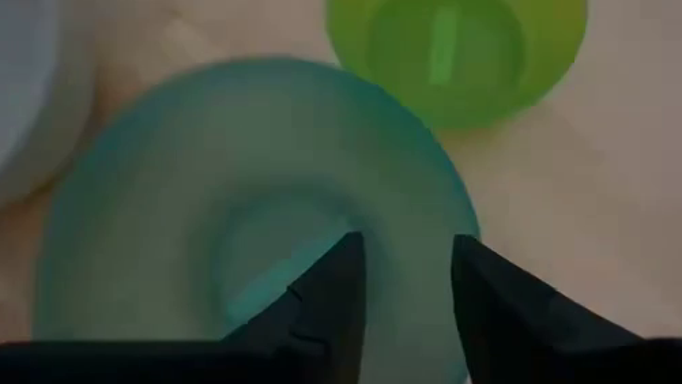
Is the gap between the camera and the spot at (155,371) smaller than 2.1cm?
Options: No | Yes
No
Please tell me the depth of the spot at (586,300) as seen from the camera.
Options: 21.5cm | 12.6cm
21.5cm
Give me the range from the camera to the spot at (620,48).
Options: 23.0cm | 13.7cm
23.0cm
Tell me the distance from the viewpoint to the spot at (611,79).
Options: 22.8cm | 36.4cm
22.8cm
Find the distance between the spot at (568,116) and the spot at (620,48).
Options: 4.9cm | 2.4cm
4.9cm
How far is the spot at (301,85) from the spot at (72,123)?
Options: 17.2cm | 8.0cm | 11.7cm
11.7cm
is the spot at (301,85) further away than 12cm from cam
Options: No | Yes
Yes
